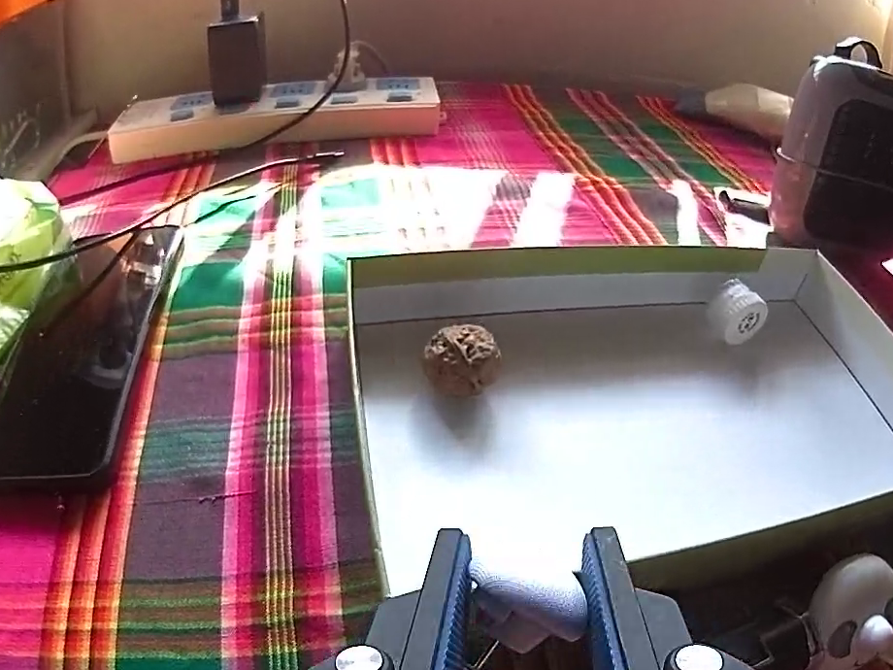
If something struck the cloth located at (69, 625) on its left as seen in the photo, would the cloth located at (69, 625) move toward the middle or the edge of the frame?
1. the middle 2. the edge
1. the middle
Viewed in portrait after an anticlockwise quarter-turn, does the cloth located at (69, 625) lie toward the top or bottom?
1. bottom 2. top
1. bottom
